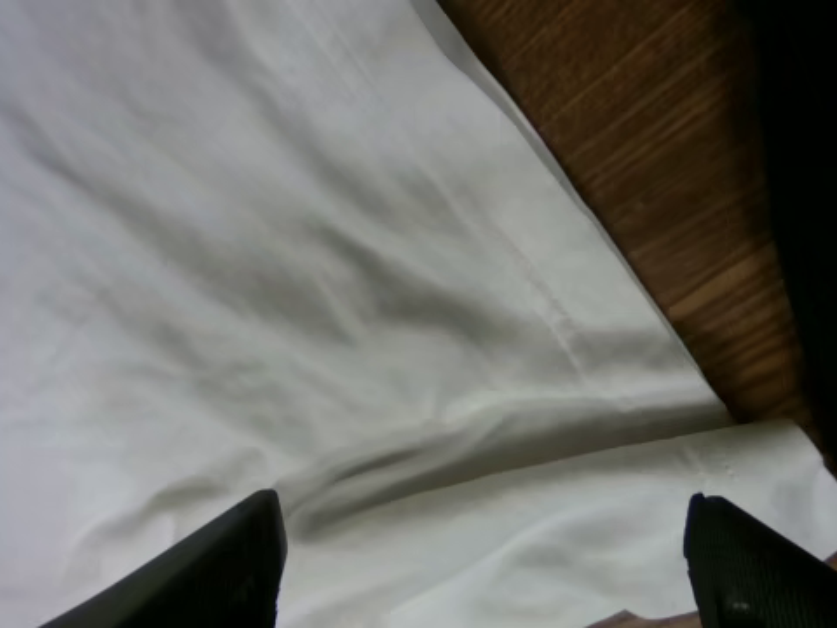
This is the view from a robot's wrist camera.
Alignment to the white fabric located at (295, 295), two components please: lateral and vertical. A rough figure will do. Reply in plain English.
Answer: Move 6 centimetres left and 0 centimetres up to align with the white fabric.
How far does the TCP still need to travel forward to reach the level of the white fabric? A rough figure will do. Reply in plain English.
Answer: Estimated 9 centimetres.
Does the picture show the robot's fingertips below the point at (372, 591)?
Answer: No.
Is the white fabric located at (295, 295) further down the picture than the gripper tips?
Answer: No.
